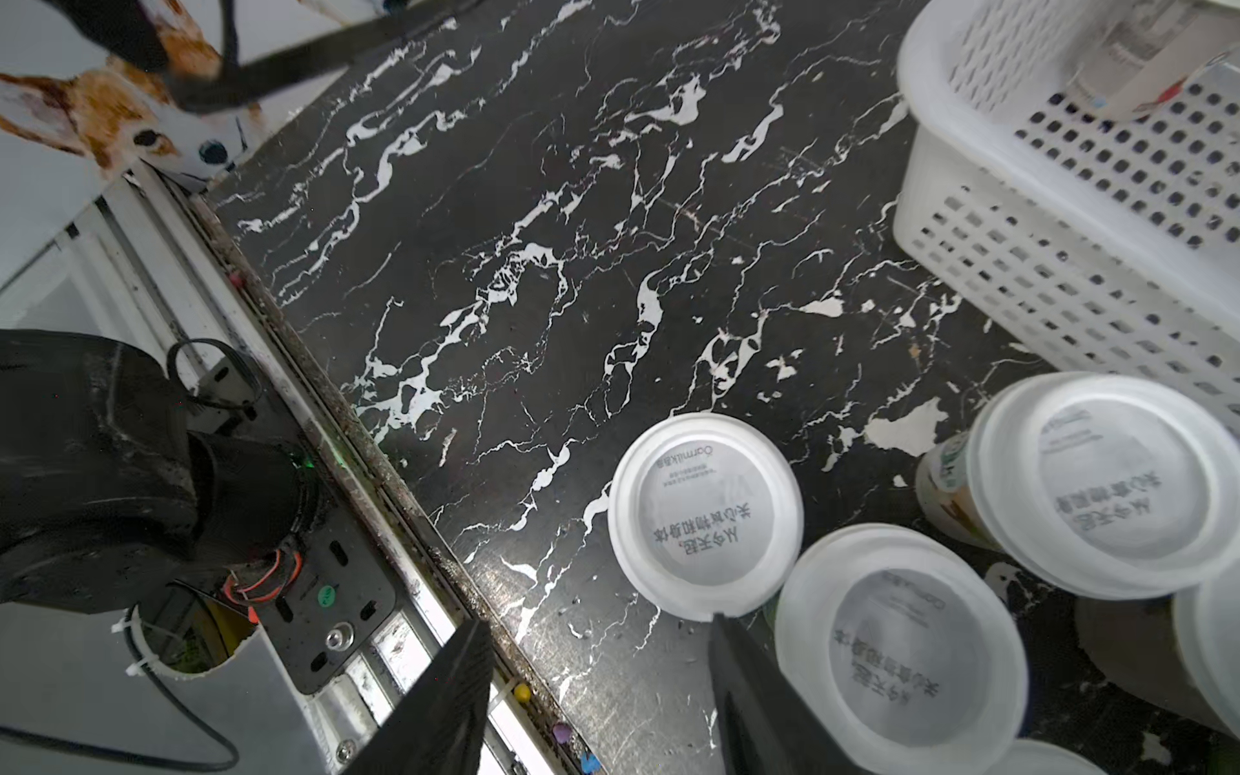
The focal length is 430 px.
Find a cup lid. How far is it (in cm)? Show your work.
Location: (704, 513)
Endpoints: (609, 528), (802, 504)
Apparent span = √((802 - 609)² + (528 - 504)²) = 194 px
Real span ≈ 7.1 cm
Depth = focal length · real span / apparent span = 430 · 7.1 / 194 = 15.7 cm
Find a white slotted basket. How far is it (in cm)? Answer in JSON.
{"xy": [1006, 221], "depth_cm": 17.4}
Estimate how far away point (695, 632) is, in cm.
21.7
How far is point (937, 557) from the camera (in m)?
0.147
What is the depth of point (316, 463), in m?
0.260
